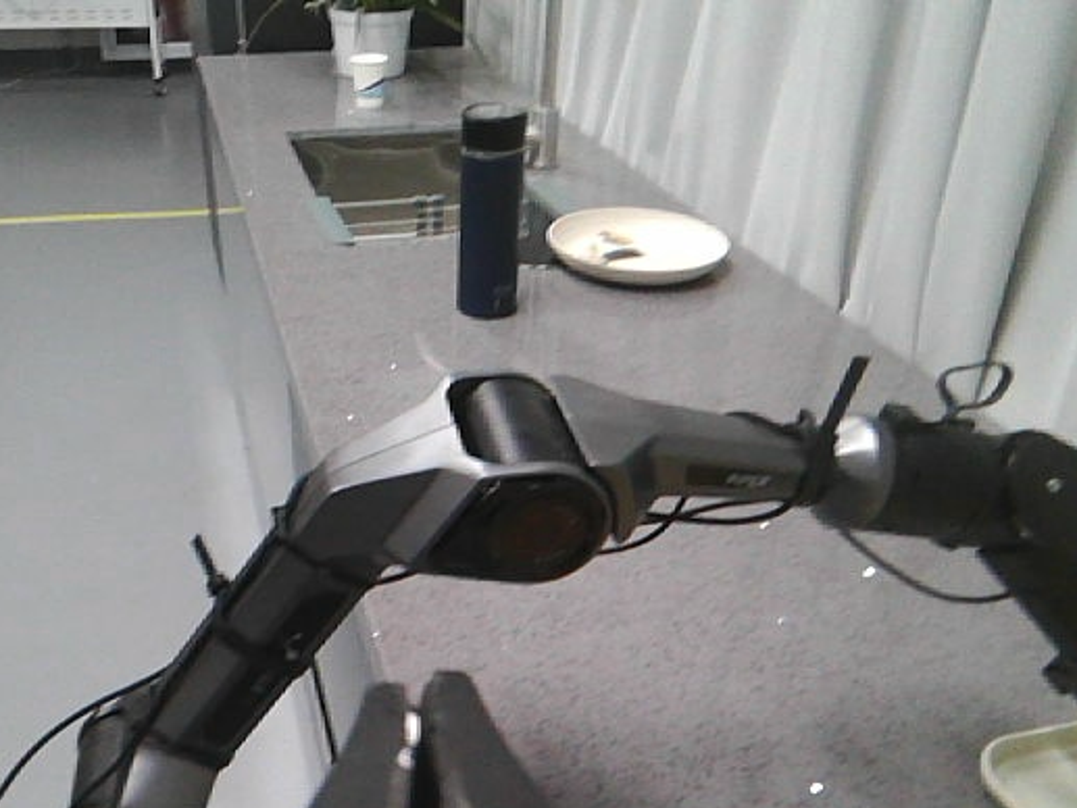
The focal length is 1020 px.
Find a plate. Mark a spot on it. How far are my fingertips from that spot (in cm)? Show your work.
Where the fingertips would meet: at (436, 757), depth ≈ 11.7 cm
Plate: at (609, 244), depth ≈ 128.1 cm
Forward = object depth − fingertip depth = 128.1 − 11.7 = 116.4 cm
Right of the fingertips ≈ 24.5 cm
Down from the fingertips ≈ -32.0 cm
Distance = √(forward² + right² + down²) = √(116.4² + 24.5² + (-32.0)²) = 123.2 cm
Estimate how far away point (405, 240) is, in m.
1.339
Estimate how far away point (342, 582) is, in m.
0.464
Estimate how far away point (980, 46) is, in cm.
90.6
